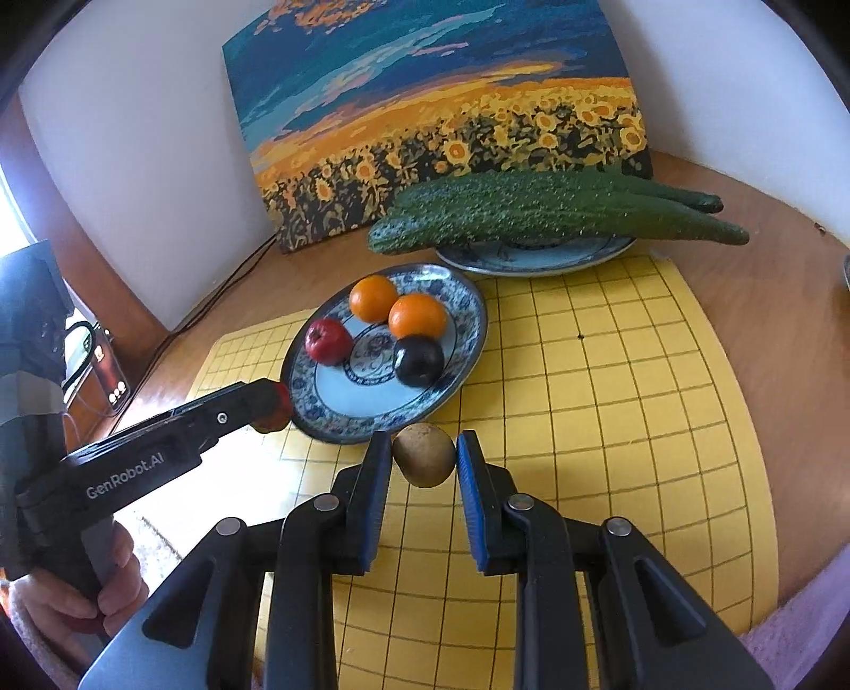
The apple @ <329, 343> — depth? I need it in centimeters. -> 20.5
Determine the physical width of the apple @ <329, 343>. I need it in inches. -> 1.3
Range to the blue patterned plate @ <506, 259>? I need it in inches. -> 9.0
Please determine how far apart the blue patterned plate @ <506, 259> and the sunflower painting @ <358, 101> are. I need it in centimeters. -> 27.4
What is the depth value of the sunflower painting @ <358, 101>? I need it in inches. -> 11.5
